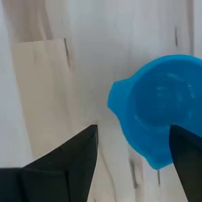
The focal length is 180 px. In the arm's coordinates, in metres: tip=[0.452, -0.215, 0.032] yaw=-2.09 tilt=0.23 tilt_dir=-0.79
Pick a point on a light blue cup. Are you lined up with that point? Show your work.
Light blue cup: pixel (177, 106)
Spot straight below the gripper: (134, 131)
Error right in the picture ≈ 0.036 m
Error up in the picture ≈ 0.011 m
Picture right, in the arm's axes = (cos(yaw), sin(yaw)) = (cos(-2.09), sin(-2.09)) = (-0.496, -0.868)
Picture up, in the arm's axes = (-sin(yaw), cos(yaw)) = (0.868, -0.496)
Move = error right × picture right + error up × picture up = 0.036 × (-0.496, -0.868) + 0.011 × (0.868, -0.496) = (-0.008, -0.037) m
Target = tip + move = (0.452, -0.215) + (-0.008, -0.037) = (0.444, -0.252) m
Length of the move = √((-0.008)² + (-0.037)²) = 0.038 m
Lined up (within 0.02 m)? 0.038 ≥ 0.02, so no
